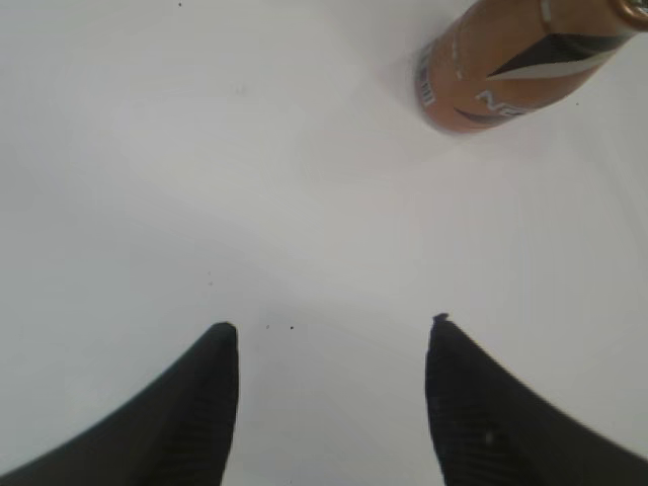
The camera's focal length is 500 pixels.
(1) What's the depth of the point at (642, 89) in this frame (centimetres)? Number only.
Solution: 30.5
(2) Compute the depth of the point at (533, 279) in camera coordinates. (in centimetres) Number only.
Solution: 29.3
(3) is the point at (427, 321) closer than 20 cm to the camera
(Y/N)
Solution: N
